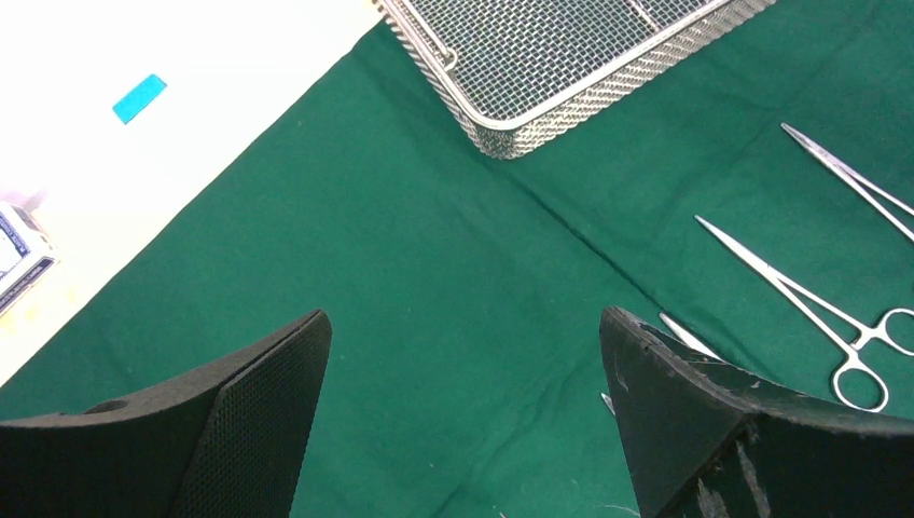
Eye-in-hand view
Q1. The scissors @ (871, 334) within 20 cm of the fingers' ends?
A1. No

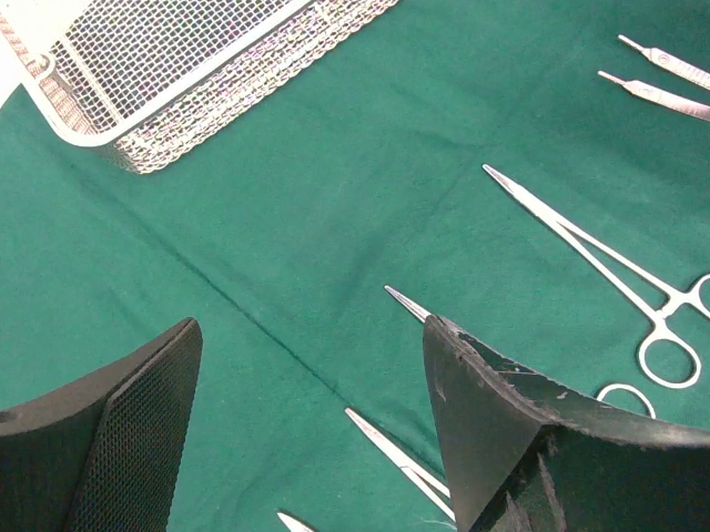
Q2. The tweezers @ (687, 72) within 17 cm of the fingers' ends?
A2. No

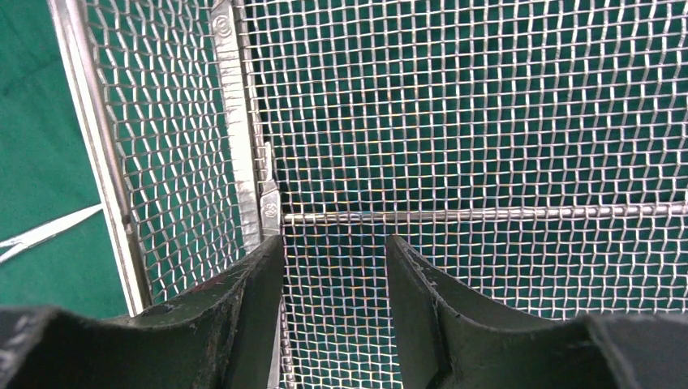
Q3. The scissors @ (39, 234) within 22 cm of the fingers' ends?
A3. Yes

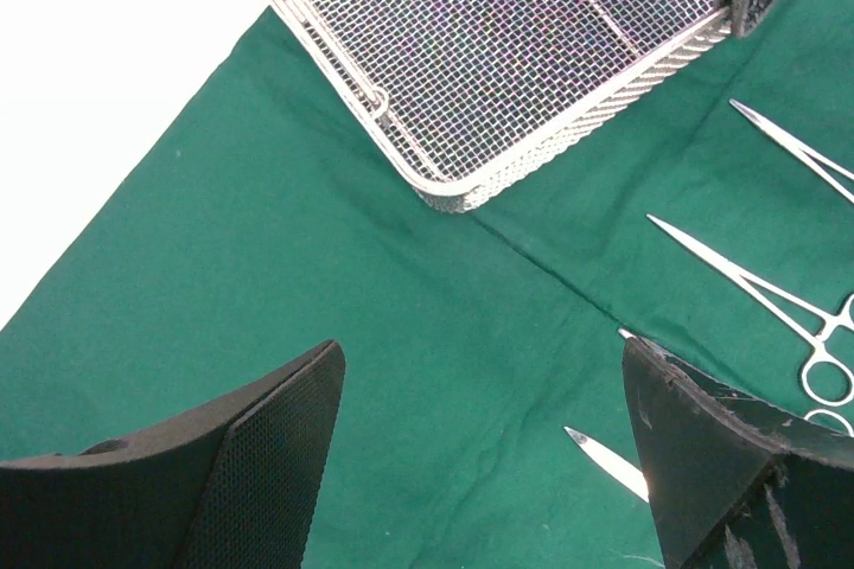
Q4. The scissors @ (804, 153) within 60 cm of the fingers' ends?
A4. Yes

